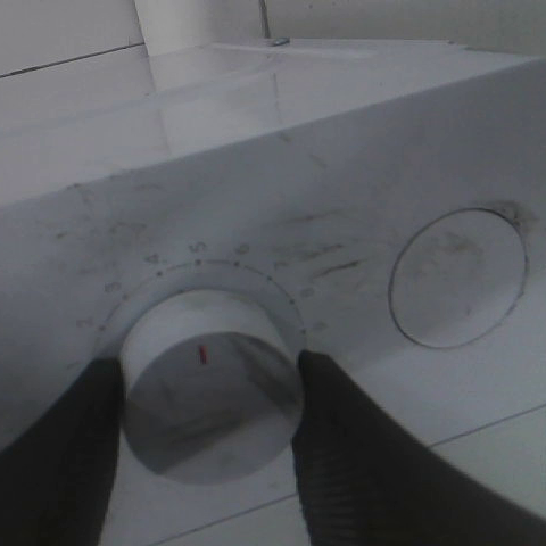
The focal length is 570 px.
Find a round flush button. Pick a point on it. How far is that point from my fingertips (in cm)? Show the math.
Where the fingertips would meet: pixel (204, 397), depth: about 12.0 cm
Round flush button: pixel (460, 279), depth: about 13.6 cm
Ahead = object depth - fingertip depth = 13.6 - 12.0 = 1.6 cm
Right of the fingertips: about 6.1 cm
Down from the fingertips: about -2.4 cm
Distance = sqrt(ahead^2 + right^2 + down^2) = sqrt(1.6^2 + 6.1^2 + (-2.4)^2) = 6.7 cm
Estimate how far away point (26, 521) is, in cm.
6.3
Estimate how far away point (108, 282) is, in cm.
11.8
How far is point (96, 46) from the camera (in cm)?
73.7
